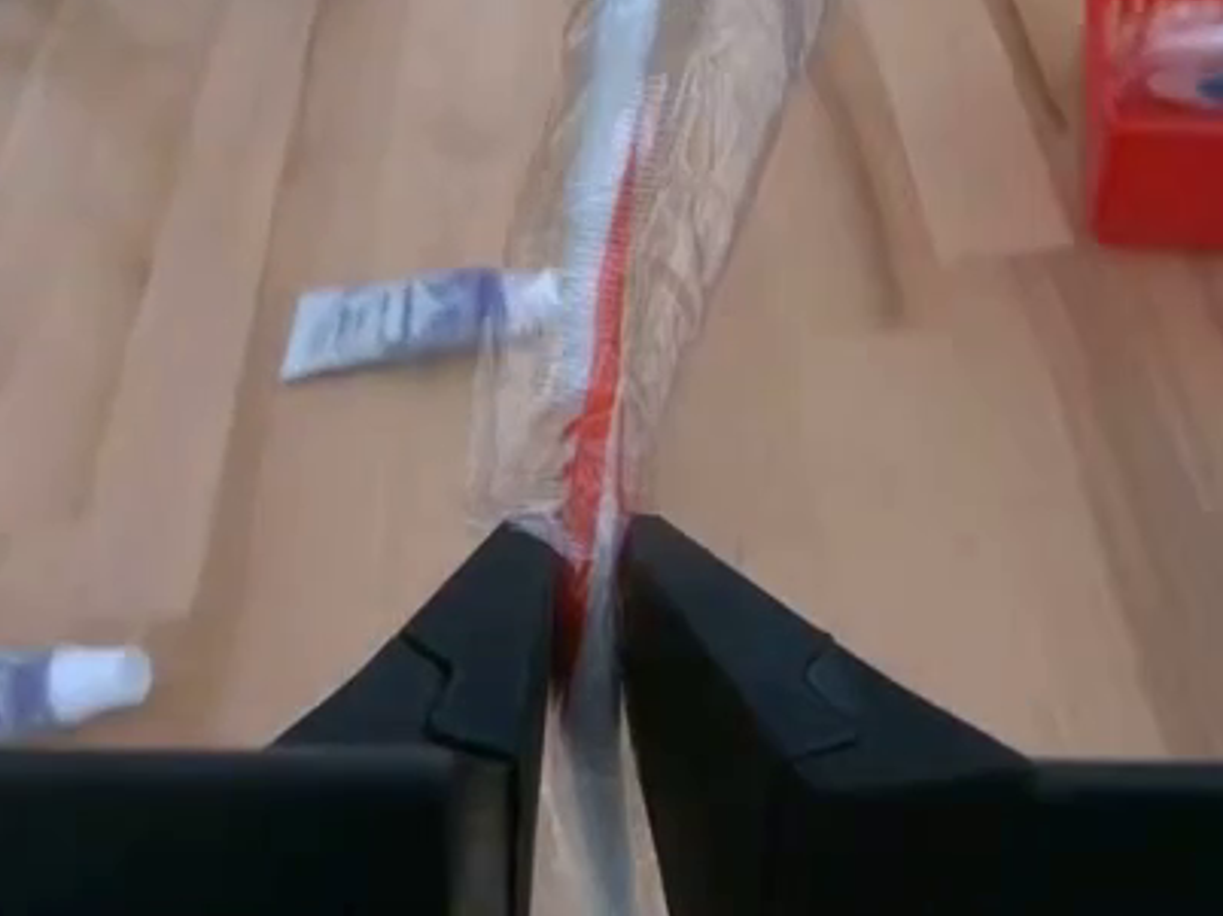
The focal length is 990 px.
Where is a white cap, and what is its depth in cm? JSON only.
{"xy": [98, 677], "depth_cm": 26.5}
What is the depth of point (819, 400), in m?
0.292
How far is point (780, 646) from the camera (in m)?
0.074
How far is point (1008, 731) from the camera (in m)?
0.233
